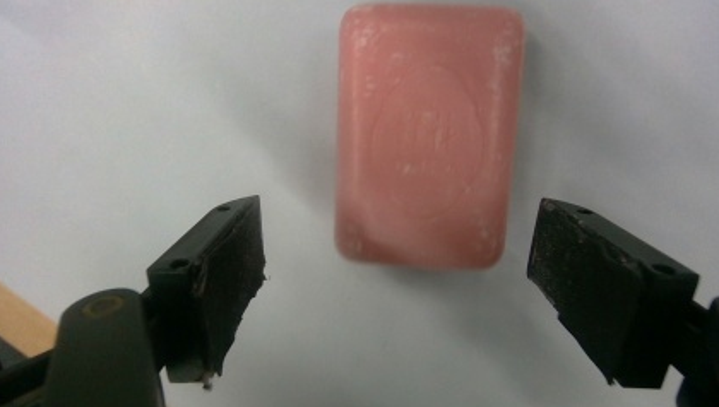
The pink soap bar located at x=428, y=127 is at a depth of 4.3 inches.
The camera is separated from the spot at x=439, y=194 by 4.4 inches.
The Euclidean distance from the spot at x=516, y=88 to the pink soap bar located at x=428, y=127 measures 1.1 inches.
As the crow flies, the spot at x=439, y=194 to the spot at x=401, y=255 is 0.9 inches.
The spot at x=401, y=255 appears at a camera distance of 4.6 inches.
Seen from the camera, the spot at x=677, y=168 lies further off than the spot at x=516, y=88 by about 1.1 inches.
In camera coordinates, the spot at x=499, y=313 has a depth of 5.9 inches.
